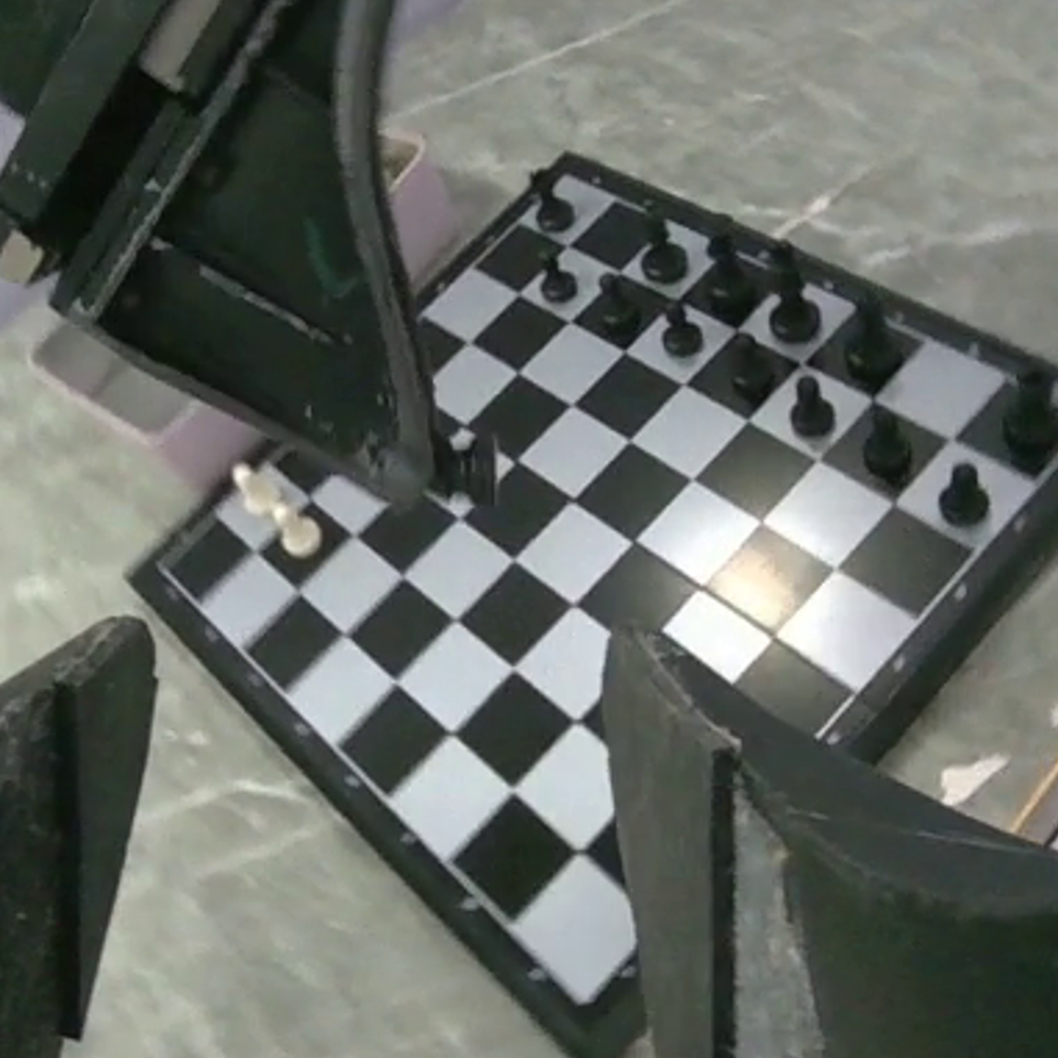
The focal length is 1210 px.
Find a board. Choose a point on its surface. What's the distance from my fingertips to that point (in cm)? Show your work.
Where the fingertips would meet: at (375, 651), depth: about 14.9 cm
Board: at (681, 520), depth: about 43.8 cm
Forward = object depth - fingertip depth = 43.8 - 14.9 = 28.9 cm
Right of the fingertips: about 10.0 cm
Down from the fingertips: about -1.1 cm
Total distance = sqrt(forward^2 + right^2 + down^2) = sqrt(28.9^2 + 10.0^2 + (-1.1)^2) = 30.6 cm
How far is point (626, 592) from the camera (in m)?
0.430
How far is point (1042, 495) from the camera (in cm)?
39.5
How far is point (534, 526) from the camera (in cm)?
45.8
